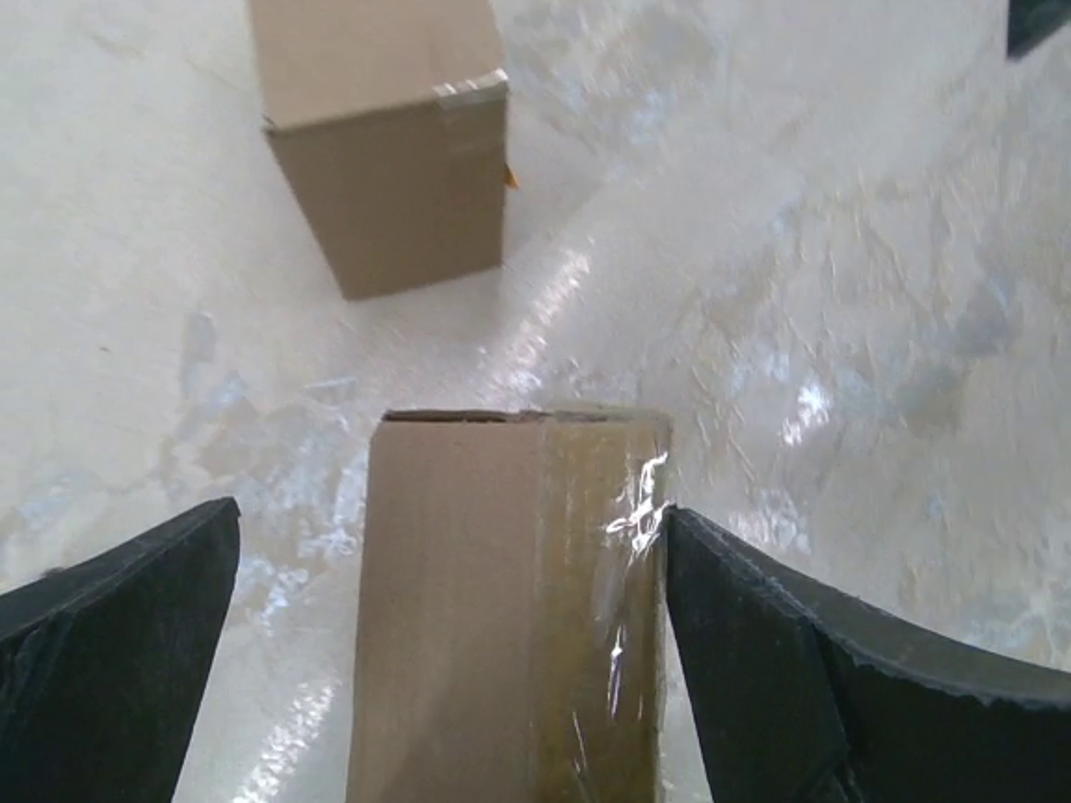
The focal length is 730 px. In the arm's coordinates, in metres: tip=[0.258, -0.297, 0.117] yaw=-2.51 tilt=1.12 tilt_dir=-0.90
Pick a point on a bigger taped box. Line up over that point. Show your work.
Bigger taped box: pixel (506, 714)
Going straight down, the gripper lands at: (447, 524)
Error right in the image: about 0.013 m
Error up in the image: about -0.033 m
Image right, in the arm's axes = (cos(yaw), sin(yaw)) = (cos(-2.51), sin(-2.51)) = (-0.807, -0.590)
Image up, in the arm's axes = (-sin(yaw), cos(yaw)) = (0.590, -0.807)
Move = error right * image right + error up * image up = 0.013 * (-0.807, -0.590) + (-0.033) * (0.590, -0.807) = (-0.030, 0.019) m
New position = tip + move = (0.258, -0.297) + (-0.030, 0.019) = (0.228, -0.278) m
Distance to move = sqrt((-0.030)^2 + 0.019^2) = 0.036 m
Lined up already (within 0.02 m)? 0.036 >= 0.02, so no
